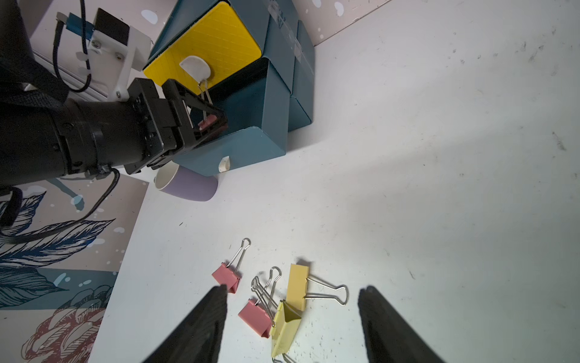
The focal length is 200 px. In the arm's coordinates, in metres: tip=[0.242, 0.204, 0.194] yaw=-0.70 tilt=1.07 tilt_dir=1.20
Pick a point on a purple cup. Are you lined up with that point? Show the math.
Purple cup: pixel (178, 182)
Going straight down, the gripper lands at: (374, 301)
Offset right in the image ~ -0.313 m
Offset up in the image ~ 0.187 m
Image right, in the arm's axes = (cos(yaw), sin(yaw)) = (cos(-0.70), sin(-0.70)) = (0.765, -0.644)
Image up, in the arm's axes = (-sin(yaw), cos(yaw)) = (0.644, 0.765)
Move = offset right * image right + offset up * image up = -0.313 * (0.765, -0.644) + 0.187 * (0.644, 0.765) = (-0.119, 0.345) m
New position = tip + move = (0.242, 0.204) + (-0.119, 0.345) = (0.123, 0.549) m
Distance to move = sqrt((-0.119)**2 + 0.345**2) = 0.365 m
Lined up (within 0.02 m)? 0.365 >= 0.02, so no
